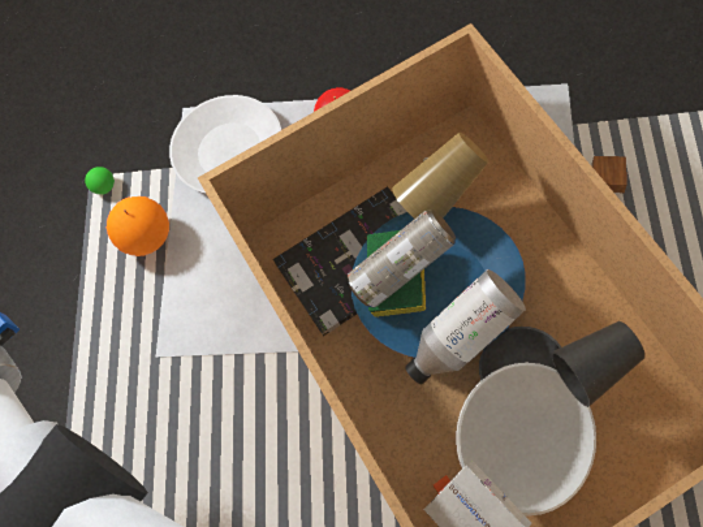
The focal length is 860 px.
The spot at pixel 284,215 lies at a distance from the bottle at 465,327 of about 36 cm.
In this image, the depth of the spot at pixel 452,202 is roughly 108 cm.
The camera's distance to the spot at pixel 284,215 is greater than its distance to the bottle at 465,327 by 24 cm.
